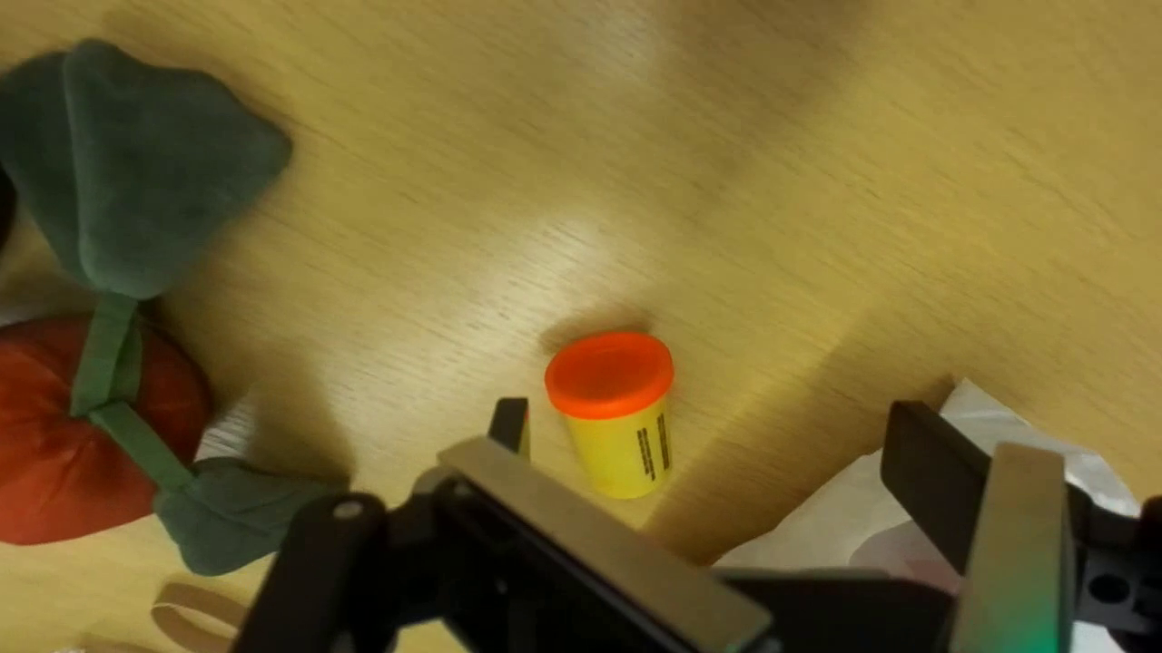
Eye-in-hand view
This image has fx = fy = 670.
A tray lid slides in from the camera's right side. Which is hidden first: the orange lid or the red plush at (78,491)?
The orange lid
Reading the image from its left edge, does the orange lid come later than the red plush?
Yes
